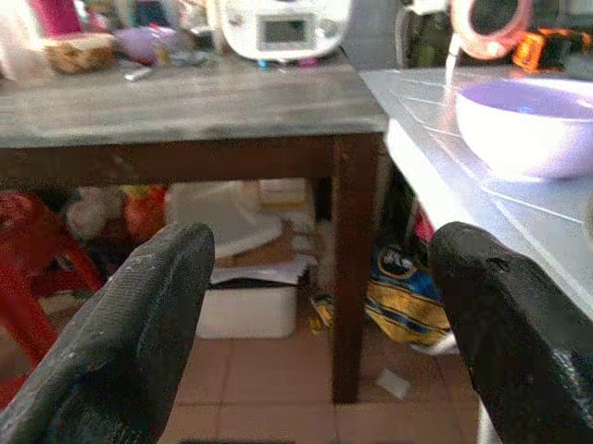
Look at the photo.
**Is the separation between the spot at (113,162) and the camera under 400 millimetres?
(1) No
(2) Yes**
1

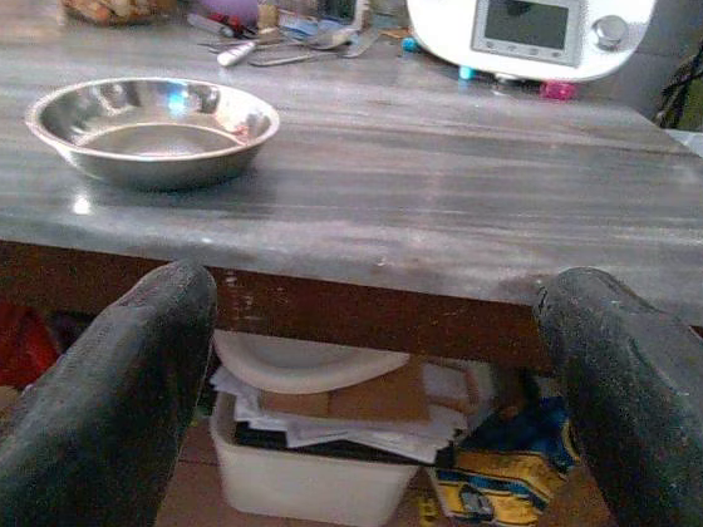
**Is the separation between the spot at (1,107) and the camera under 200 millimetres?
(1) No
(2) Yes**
1

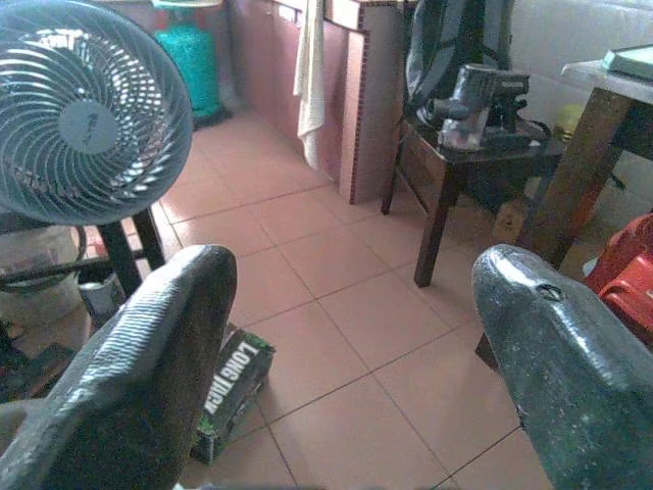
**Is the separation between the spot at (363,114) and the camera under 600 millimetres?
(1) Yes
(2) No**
2

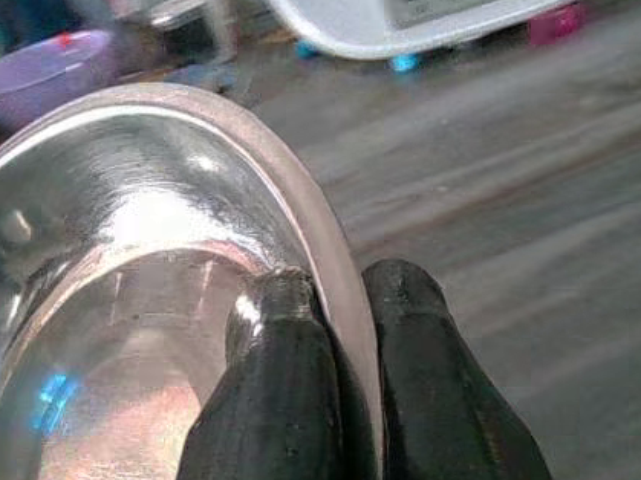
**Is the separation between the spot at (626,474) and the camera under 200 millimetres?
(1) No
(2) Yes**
2

